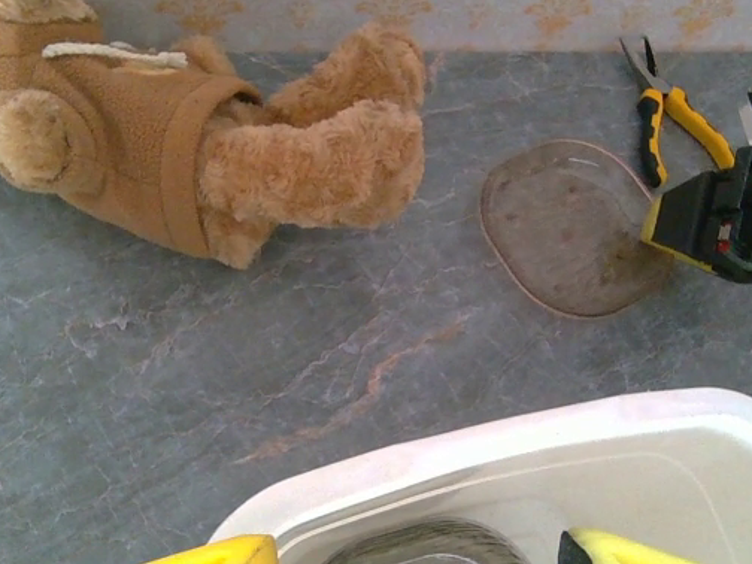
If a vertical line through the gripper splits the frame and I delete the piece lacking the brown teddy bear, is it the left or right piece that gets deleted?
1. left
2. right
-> 2
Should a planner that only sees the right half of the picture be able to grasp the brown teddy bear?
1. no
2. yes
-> 1
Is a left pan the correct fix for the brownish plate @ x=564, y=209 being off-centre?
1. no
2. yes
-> 1
